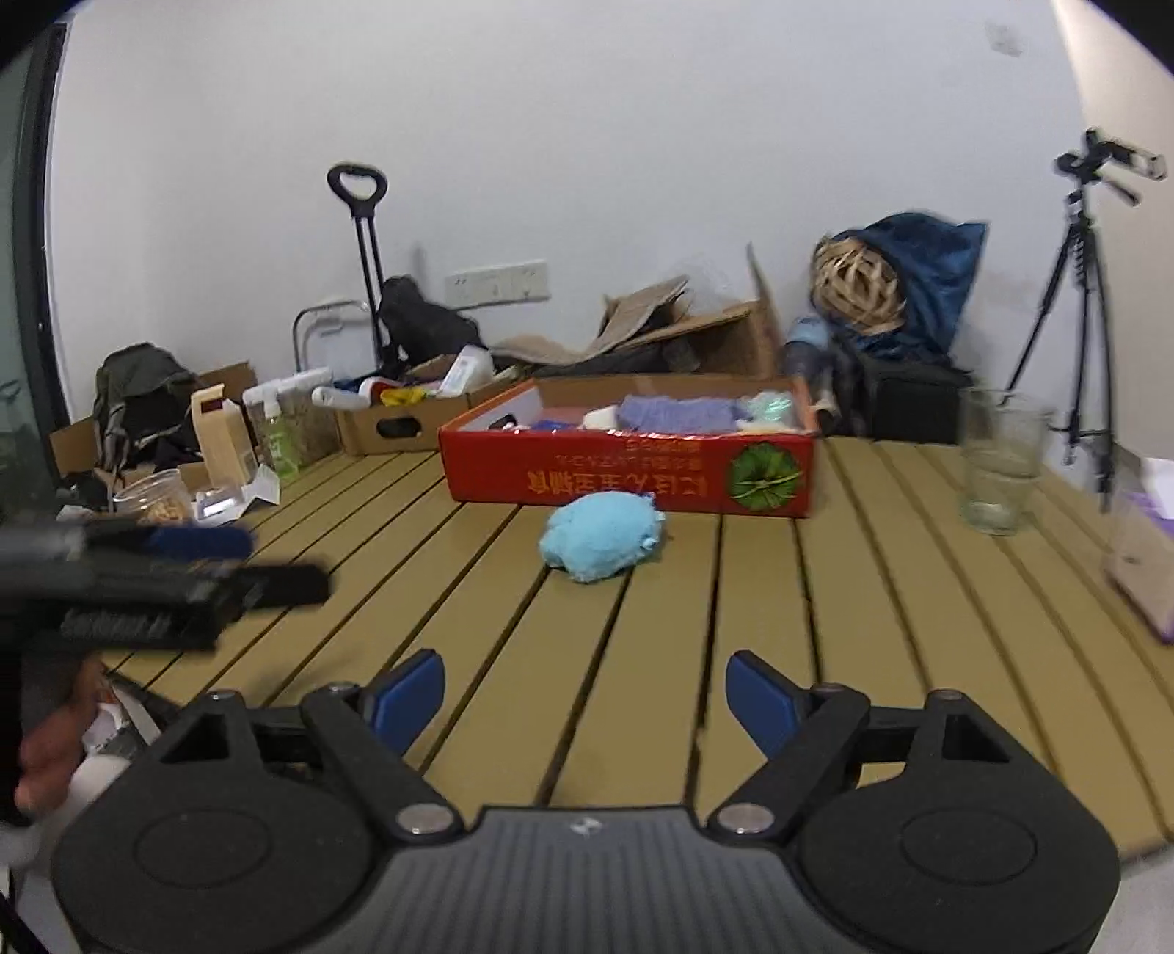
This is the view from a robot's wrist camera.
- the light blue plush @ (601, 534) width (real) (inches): 3.4
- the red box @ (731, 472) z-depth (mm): 413
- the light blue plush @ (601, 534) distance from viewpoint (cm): 36.8
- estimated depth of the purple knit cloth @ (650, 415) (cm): 53.4
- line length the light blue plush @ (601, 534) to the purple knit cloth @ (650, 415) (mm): 210
